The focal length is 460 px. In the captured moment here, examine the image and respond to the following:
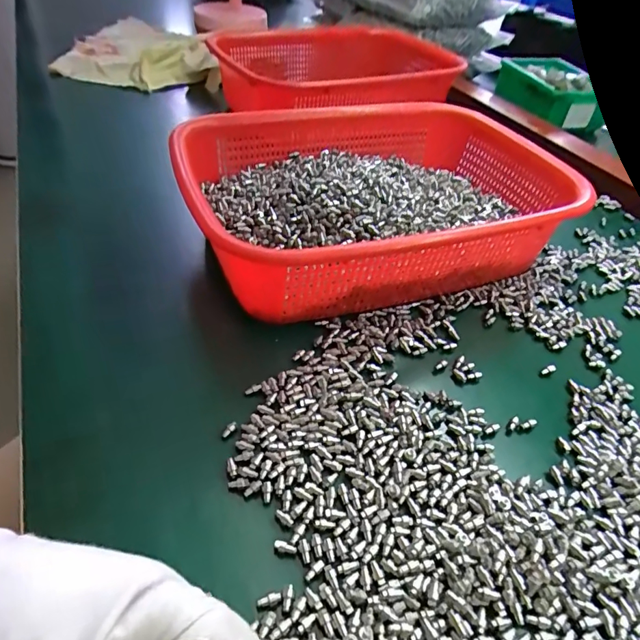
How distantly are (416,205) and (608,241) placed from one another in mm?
195

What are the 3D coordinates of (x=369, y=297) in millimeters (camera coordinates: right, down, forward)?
(33, -15, 311)

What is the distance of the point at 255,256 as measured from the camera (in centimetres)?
24.5

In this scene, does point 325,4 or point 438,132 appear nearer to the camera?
point 438,132

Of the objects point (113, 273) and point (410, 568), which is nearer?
point (410, 568)

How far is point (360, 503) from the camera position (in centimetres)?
22.4

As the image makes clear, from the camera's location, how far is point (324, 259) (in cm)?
25.7

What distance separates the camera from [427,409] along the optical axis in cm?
26.8

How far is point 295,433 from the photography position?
0.249 meters

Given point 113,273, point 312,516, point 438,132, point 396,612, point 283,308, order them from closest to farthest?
point 396,612 < point 312,516 < point 283,308 < point 438,132 < point 113,273

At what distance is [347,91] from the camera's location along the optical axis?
495 millimetres

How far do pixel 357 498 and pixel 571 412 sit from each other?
0.477 ft

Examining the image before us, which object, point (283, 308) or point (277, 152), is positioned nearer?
point (283, 308)

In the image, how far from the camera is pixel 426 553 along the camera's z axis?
0.683 ft

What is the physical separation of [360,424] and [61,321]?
97.7 cm

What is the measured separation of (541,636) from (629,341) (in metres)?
0.223

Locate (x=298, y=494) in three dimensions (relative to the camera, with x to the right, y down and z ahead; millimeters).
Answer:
(-10, 85, 225)

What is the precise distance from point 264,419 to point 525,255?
23.0 cm

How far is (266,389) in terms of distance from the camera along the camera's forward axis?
0.268 meters

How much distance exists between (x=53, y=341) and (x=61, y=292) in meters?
0.130

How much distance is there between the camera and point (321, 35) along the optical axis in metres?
0.683

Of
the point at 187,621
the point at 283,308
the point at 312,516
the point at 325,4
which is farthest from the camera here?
the point at 325,4

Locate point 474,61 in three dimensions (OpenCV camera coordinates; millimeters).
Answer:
(249, -418, 750)
